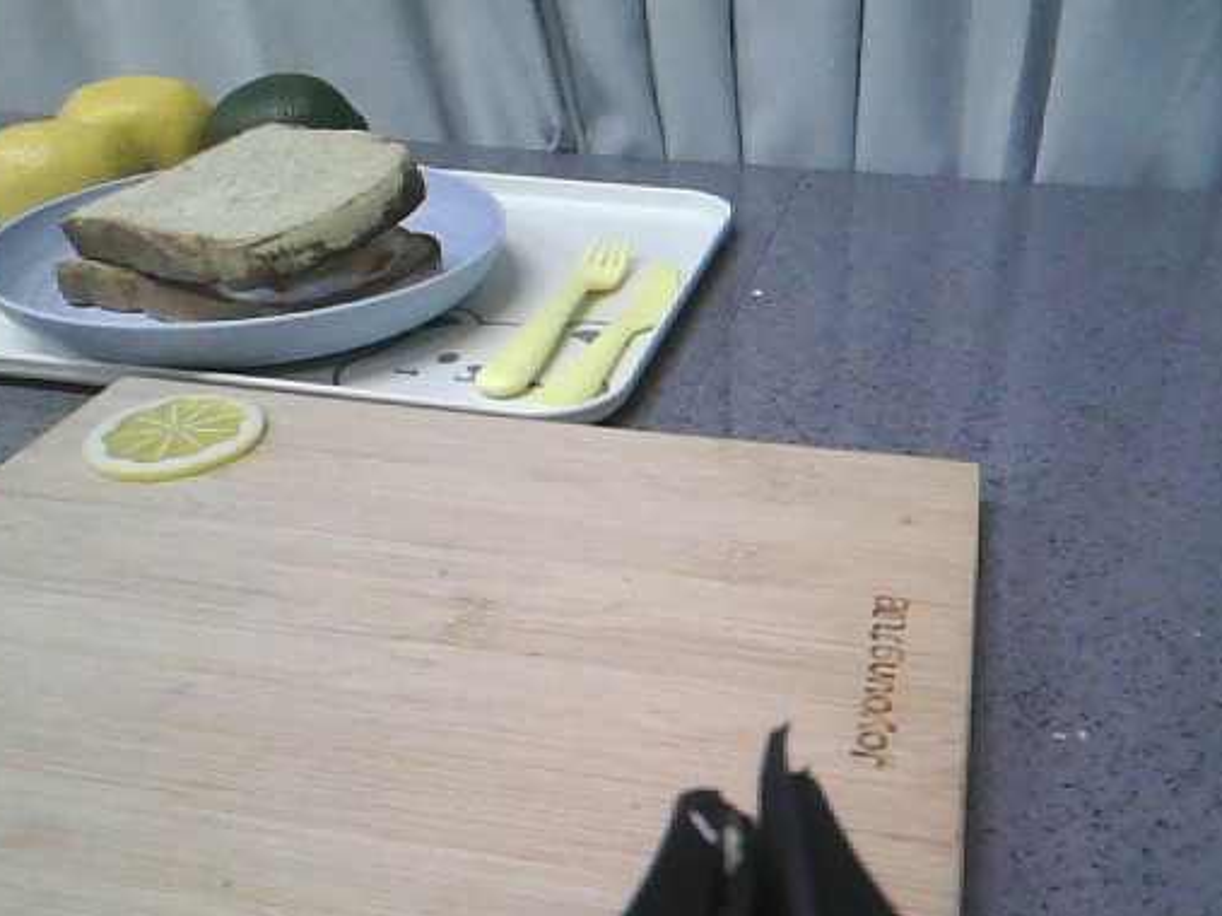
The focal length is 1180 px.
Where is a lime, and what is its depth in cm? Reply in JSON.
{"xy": [295, 97], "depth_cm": 63.0}
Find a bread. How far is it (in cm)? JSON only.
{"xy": [247, 215], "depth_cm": 47.9}
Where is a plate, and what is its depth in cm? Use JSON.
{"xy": [461, 215], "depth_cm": 60.7}
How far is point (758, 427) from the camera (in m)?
0.468
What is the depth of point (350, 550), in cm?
36.7
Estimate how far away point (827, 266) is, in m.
0.609
